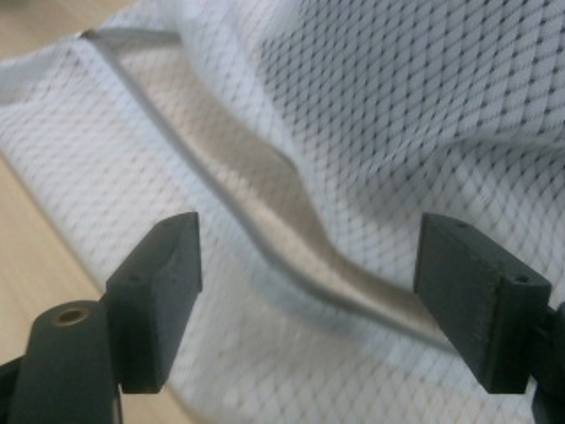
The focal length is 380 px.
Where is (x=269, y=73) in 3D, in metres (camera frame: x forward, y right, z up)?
(0.190, -0.007, 0.069)

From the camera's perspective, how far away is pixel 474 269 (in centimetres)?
7.8

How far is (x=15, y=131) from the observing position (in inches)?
7.40

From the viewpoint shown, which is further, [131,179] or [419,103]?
[131,179]

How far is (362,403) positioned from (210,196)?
10.2cm

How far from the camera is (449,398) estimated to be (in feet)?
0.442

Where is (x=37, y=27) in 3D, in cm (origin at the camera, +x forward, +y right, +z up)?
(23.5, -15.3, 11.6)

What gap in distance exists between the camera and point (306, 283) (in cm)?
15.1

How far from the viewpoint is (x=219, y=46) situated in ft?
0.570

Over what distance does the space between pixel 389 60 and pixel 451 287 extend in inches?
3.94

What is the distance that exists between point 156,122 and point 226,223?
0.075 m

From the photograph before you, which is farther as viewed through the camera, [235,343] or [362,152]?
[362,152]

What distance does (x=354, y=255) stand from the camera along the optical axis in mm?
156

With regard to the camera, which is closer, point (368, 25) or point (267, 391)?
point (267, 391)

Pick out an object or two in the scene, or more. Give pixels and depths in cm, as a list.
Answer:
- grey zipper (249, 227): 16.3 cm

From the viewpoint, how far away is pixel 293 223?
6.59 inches

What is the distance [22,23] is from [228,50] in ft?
0.523

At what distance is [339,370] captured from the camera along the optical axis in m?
0.136
